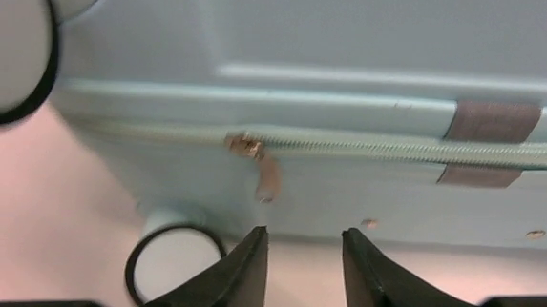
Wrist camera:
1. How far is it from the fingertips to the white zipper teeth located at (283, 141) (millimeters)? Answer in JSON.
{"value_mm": 38}
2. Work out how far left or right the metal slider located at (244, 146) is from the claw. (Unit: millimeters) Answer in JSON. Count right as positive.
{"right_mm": -23}
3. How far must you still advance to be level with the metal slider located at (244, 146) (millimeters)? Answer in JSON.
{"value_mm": 29}
